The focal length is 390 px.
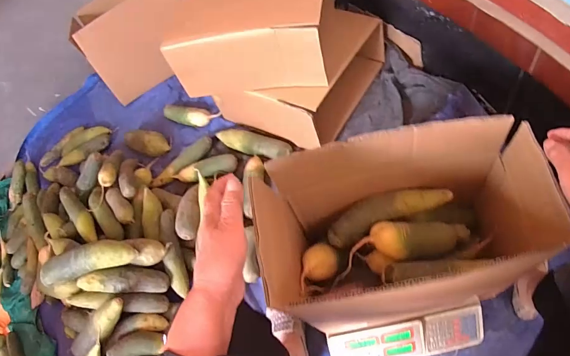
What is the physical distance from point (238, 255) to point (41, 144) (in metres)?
1.291

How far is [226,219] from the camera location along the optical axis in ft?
1.183

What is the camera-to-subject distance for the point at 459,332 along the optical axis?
68.1 centimetres

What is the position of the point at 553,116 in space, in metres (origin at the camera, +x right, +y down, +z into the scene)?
(0.524, -0.148, 0.634)

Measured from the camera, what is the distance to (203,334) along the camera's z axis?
1.020 feet

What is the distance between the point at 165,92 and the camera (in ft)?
3.914

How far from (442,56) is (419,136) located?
0.542m

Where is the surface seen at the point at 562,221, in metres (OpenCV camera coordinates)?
(0.329, 0.042, 0.372)

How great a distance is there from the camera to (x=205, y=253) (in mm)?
348

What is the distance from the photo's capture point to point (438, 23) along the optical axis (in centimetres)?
80.5

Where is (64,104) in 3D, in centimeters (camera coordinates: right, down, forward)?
(-88.1, -32.0, 133.0)

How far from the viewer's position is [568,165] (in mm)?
303

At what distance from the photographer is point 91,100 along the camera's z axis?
1.279m

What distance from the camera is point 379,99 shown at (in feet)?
3.381
